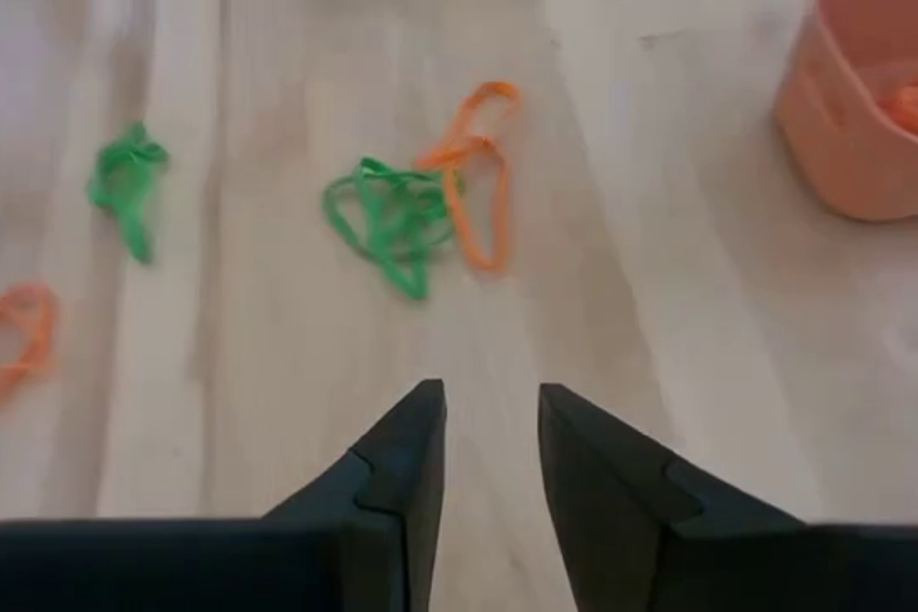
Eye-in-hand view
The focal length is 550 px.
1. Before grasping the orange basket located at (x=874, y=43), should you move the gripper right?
yes
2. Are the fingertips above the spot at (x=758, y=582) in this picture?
yes
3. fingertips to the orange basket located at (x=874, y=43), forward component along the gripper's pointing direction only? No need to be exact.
19 centimeters
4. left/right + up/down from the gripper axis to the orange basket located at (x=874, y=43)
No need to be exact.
19 centimeters right / 8 centimeters up
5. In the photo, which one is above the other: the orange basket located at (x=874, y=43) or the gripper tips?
the orange basket located at (x=874, y=43)
